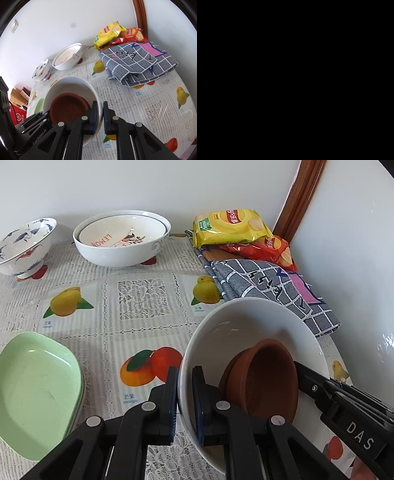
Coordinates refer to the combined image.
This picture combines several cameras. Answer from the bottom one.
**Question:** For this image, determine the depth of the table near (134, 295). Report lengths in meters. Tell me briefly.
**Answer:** The camera sees the table near (134, 295) at a depth of 0.276 meters.

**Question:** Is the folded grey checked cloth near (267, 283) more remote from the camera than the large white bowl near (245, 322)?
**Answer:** Yes

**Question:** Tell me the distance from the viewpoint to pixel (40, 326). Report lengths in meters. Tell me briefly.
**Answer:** Pixel (40, 326) is at a depth of 0.196 meters.

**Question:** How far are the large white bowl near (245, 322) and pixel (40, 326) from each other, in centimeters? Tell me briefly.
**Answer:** The distance separating the large white bowl near (245, 322) and pixel (40, 326) is roughly 28.3 centimeters.

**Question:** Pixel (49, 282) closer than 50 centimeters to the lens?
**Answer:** Yes

